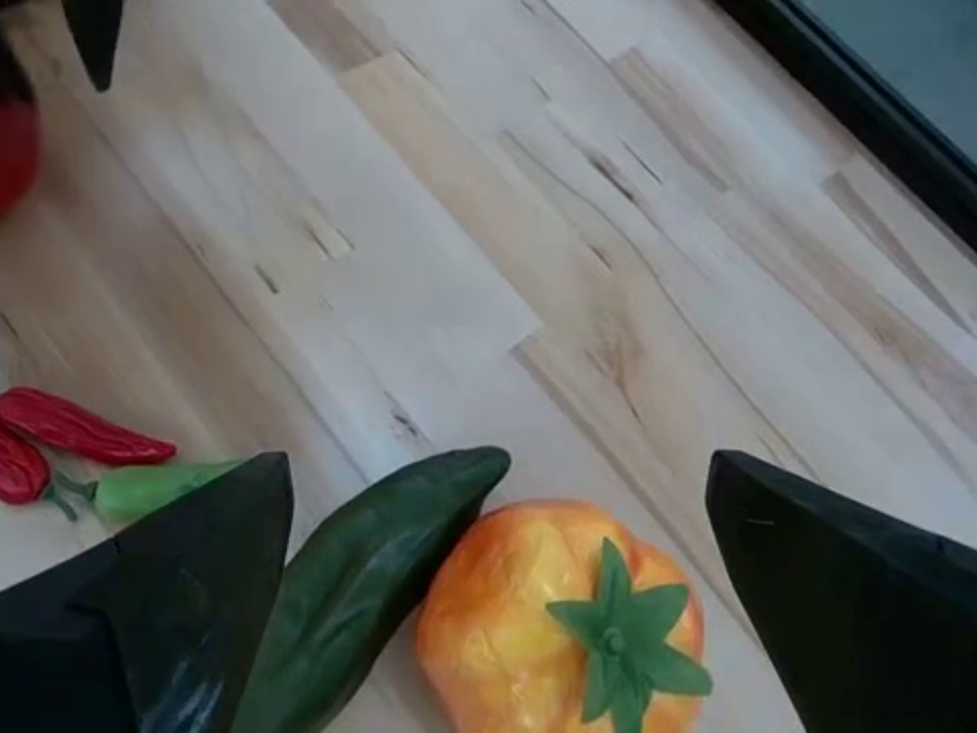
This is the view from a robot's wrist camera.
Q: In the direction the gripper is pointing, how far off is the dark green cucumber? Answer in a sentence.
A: That'd be 6.9 cm.
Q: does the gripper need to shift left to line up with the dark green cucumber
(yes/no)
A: Yes.
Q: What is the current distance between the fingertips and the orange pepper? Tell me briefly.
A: About 7.2 cm from the orange pepper.
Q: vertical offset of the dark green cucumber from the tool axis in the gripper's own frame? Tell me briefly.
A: Roughly 7.1 cm down.
